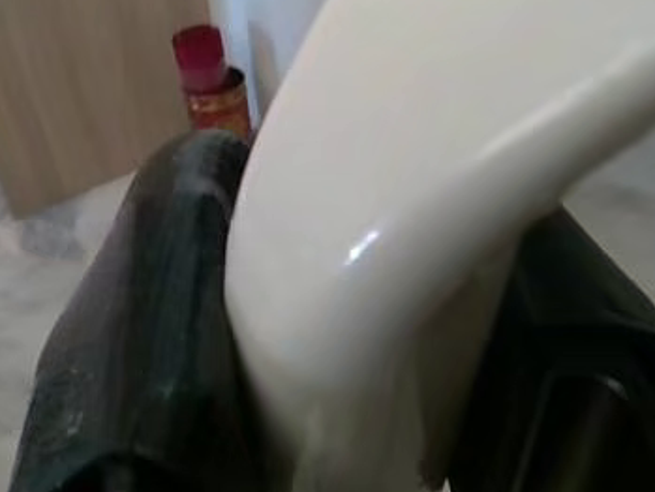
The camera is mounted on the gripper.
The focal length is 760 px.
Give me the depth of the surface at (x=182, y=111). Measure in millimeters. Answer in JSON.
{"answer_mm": 1370}
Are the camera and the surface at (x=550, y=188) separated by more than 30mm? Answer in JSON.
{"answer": true}
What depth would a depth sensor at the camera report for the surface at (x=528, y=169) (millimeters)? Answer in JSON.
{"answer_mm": 69}
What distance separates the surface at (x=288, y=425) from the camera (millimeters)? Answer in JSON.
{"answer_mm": 67}
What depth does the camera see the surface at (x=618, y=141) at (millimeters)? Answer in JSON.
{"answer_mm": 70}
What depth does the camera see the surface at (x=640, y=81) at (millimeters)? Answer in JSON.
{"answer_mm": 65}
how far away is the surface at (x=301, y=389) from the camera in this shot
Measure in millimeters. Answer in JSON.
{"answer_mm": 65}
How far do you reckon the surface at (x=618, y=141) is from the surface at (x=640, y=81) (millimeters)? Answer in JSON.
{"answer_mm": 6}
